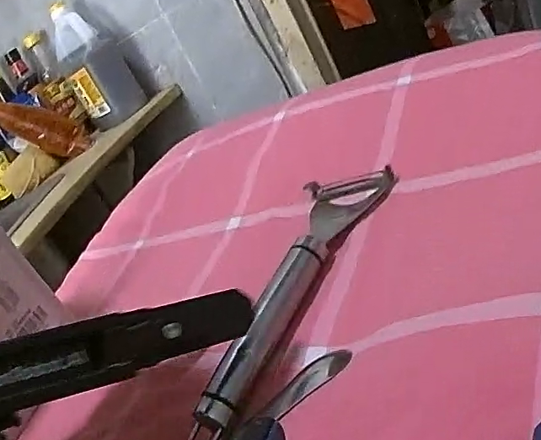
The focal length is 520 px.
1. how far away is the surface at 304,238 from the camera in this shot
24.7 centimetres
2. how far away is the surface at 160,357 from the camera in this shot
16.5 centimetres
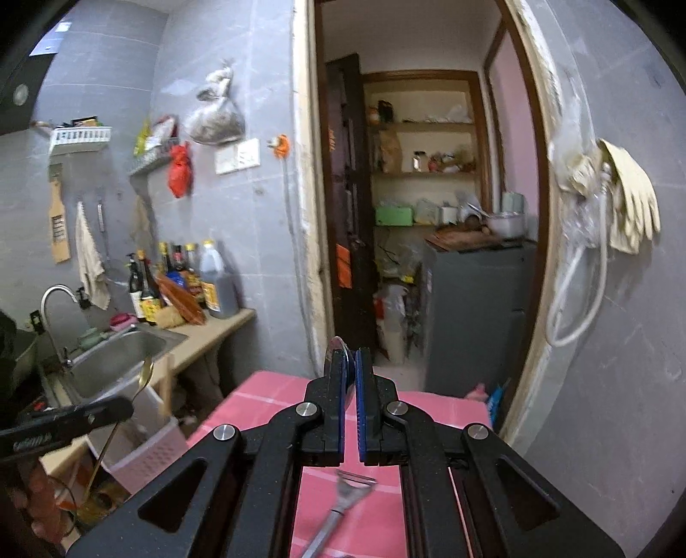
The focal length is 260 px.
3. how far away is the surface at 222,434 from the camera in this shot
6.3 centimetres
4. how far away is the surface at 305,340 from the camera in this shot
84.0 centimetres
